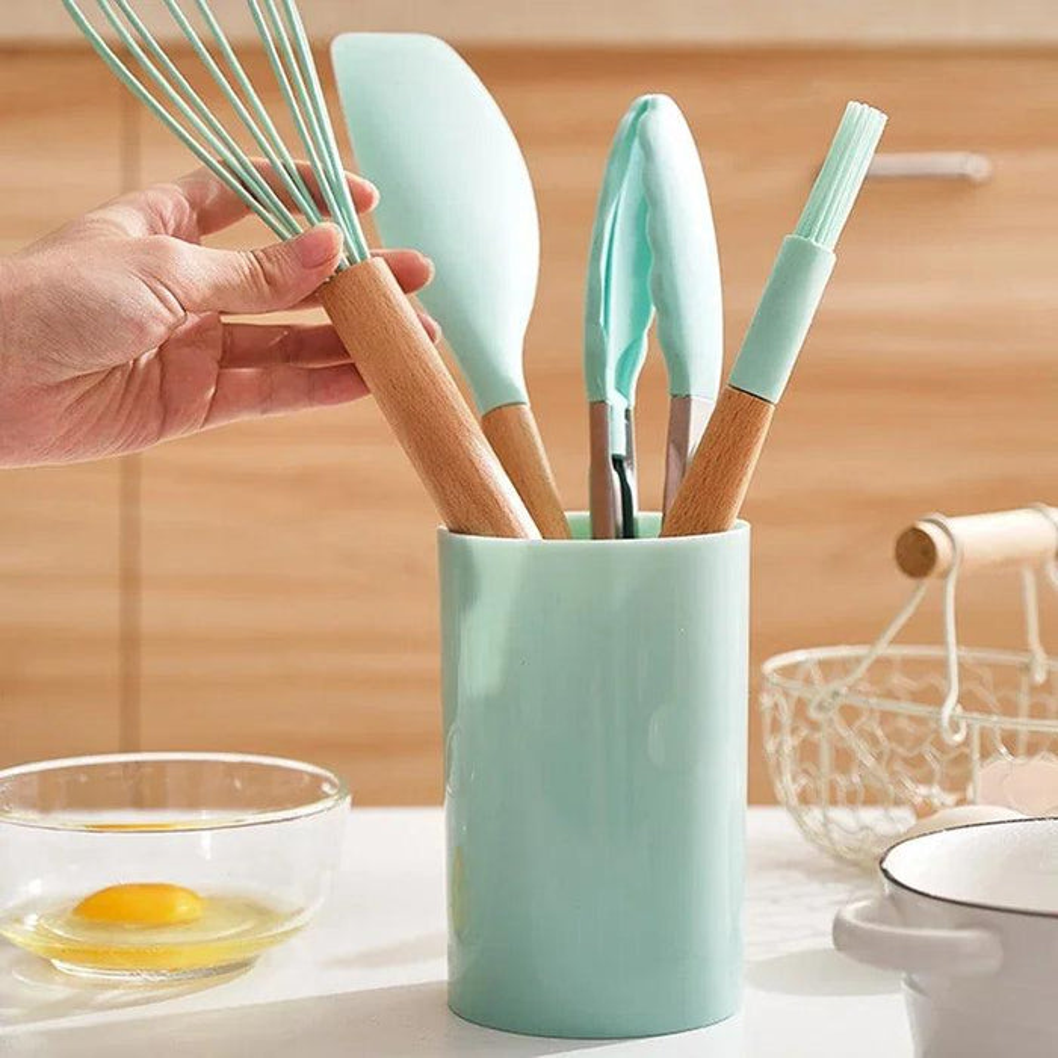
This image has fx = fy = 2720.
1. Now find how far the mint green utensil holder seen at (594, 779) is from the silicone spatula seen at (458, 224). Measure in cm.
That's roughly 21.3 cm.
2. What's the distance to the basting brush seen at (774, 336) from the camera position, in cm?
Around 89.8 cm.
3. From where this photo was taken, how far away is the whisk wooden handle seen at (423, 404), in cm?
I'd say 91.7 cm.
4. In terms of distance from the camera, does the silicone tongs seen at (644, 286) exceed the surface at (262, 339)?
Nope.
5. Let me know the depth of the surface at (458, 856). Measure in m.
The depth is 0.926 m.
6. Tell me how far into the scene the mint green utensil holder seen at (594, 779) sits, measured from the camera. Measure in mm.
Roughly 898 mm.
